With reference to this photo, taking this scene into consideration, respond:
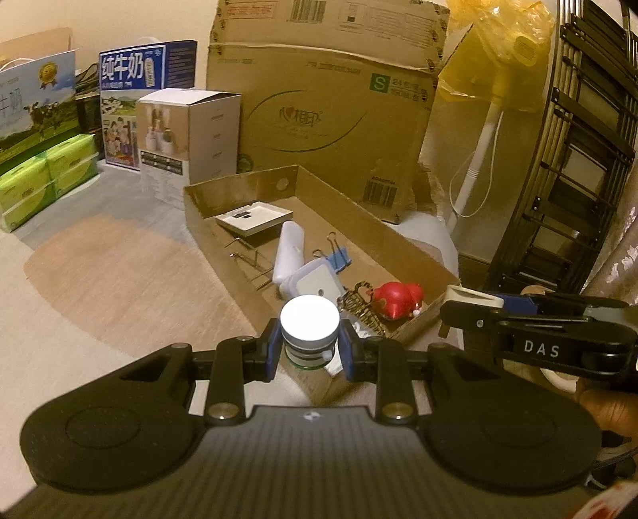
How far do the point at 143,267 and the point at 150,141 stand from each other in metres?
0.217

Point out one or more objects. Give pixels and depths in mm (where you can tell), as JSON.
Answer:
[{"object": "red toy", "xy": [398, 297], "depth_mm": 327}, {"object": "shallow cardboard tray", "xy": [402, 247], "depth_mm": 385}, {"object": "large cardboard box", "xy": [330, 103], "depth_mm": 433}, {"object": "white product box", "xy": [187, 131], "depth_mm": 378}, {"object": "white plate-like box", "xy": [255, 218]}, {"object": "dark rack", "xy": [577, 160]}]

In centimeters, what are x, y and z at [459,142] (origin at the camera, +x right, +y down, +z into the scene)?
(50.6, -38.0, 88.4)

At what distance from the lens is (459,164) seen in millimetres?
907

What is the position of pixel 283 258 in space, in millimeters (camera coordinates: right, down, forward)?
(-34, 5, 359)

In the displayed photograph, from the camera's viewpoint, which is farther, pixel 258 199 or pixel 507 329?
pixel 258 199

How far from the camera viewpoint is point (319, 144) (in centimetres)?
47.9

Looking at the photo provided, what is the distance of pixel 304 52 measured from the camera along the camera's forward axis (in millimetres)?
394

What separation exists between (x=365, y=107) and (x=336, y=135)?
0.068 m

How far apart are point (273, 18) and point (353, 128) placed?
0.781 feet

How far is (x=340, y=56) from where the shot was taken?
0.383 metres

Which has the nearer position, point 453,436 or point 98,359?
point 453,436

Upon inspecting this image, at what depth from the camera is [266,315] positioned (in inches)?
10.55

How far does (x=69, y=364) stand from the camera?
0.218 metres

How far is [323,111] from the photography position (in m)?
0.444

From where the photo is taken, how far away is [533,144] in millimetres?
796

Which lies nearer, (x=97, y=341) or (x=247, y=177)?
(x=97, y=341)

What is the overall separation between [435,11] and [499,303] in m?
0.424
